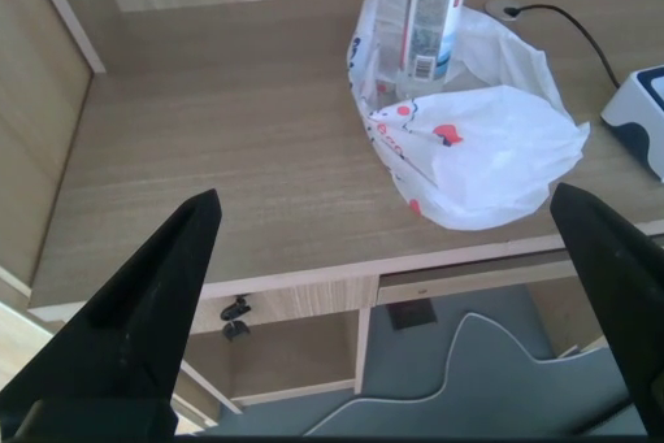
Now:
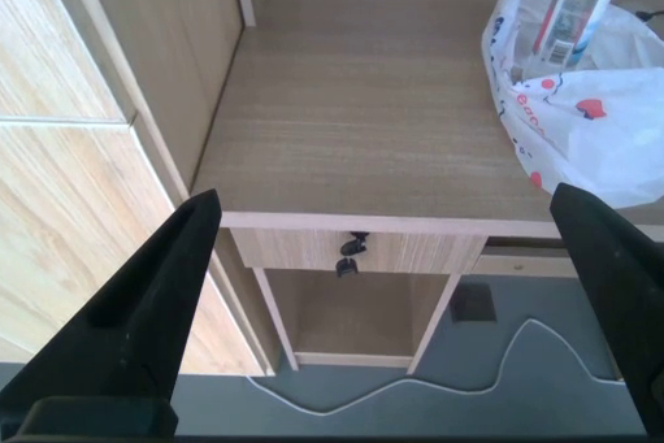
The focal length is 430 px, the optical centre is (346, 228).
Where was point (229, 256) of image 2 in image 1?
hidden
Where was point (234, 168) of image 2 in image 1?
[83, 248]
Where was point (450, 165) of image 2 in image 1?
[325, 204]
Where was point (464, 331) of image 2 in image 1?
[406, 339]
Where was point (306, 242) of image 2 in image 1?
hidden
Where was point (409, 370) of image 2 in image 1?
[356, 390]
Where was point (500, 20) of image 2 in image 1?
[357, 40]
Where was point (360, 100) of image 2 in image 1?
[226, 144]
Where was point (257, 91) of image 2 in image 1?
[109, 150]
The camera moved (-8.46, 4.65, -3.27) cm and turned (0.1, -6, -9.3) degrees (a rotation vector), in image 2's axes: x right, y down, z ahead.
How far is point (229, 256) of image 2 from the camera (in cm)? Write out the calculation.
Match in image 1: hidden, so can't triangulate
Depth ≈ 58.0 cm
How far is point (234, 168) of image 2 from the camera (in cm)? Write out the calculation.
Match in image 1: (83, 248)
Lens distortion: small
Without the rotation = (83, 248) rotated by (-0.1, 6, 9.3) degrees = (141, 211)
Shift in x = 141 - 234 = -93 px
Pixels from centre = 141 - 346 = -205 px
Depth = (focal length × move right - pixels from centre × move ahead) / shift = (430 × (-8.46) - (-205) × (-3.27)) / (-93) = (-3637.8 - 670.35) / (-93) = -4308.15 / (-93) = 46.3 cm
